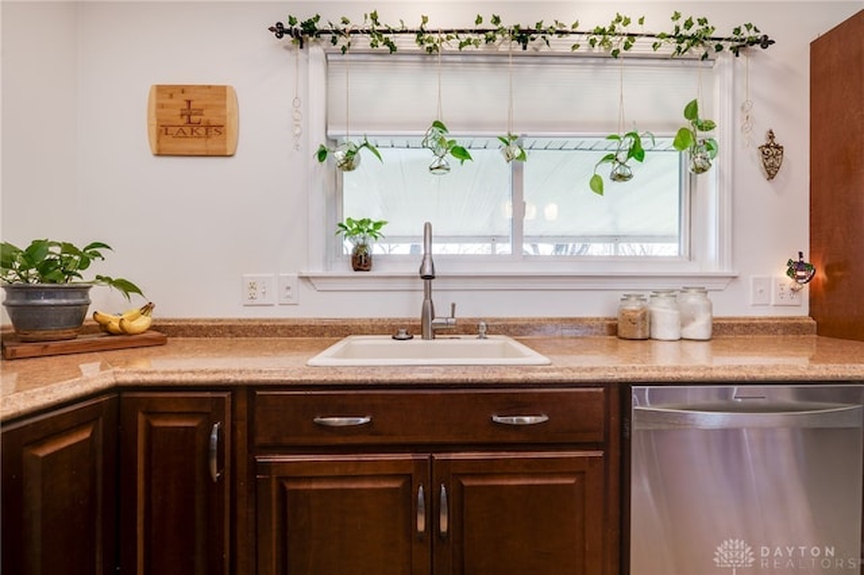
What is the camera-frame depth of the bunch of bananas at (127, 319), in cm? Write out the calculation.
Edge pixels: (92, 318), (154, 308)
Physical size across the view ≈ 20.8 cm
Size in the image = √((154 − 92)² + (318 − 308)²) = 63 px
Focal length ≈ 460 px
Distance from the camera = focal length × physical size / size in the image = 460 × 20.8 / 63 = 151.9 cm
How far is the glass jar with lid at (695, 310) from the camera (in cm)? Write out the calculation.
Edge pixels: (694, 287), (696, 340)
Physical size across the view ≈ 19.2 cm
Size in the image = √((696 − 694)² + (340 − 287)²) = 53 px
Distance from the camera = focal length × physical size / size in the image = 460 × 19.2 / 53 = 166.6 cm
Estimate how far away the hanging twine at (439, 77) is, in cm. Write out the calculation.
Edge pixels: (440, 42), (439, 121)
Physical size across the view ≈ 30.7 cm
Size in the image = √((440 − 439)² + (121 − 42)²) = 79 px
Distance from the camera = focal length × physical size / size in the image = 460 × 30.7 / 79 = 178.8 cm
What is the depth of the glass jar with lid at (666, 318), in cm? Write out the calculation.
Edge pixels: (664, 290), (666, 341)
Physical size across the view ≈ 18.1 cm
Size in the image = √((666 − 664)² + (341 − 290)²) = 51 px
Distance from the camera = focal length × physical size / size in the image = 460 × 18.1 / 51 = 163.3 cm
